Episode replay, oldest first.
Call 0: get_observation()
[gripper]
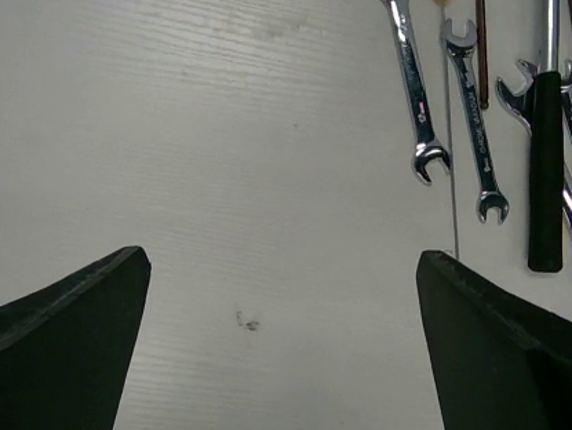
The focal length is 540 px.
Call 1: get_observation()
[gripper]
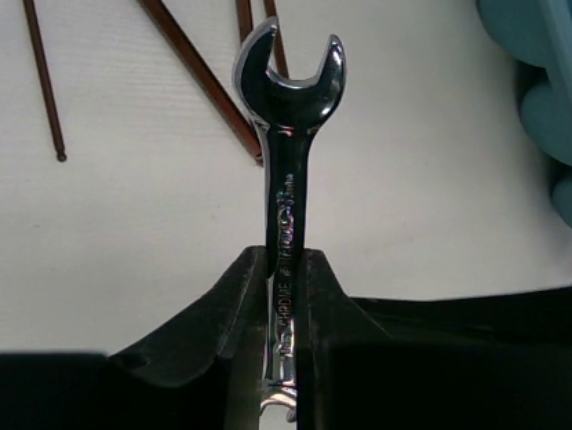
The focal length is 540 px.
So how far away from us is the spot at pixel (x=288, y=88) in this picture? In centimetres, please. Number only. 11.8
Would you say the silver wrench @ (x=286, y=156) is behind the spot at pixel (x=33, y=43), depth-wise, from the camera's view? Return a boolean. false
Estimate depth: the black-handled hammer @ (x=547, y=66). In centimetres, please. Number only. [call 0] 33.6
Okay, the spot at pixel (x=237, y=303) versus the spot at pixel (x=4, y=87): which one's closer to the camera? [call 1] spot at pixel (x=237, y=303)
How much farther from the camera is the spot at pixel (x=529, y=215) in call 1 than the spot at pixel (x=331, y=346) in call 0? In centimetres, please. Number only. 21.9
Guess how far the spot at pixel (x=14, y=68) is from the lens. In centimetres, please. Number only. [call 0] 33.1
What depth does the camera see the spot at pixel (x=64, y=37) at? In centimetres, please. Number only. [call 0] 33.1
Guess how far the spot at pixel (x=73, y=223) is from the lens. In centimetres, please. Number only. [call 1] 30.4
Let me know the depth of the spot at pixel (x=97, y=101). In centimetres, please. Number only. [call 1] 29.8
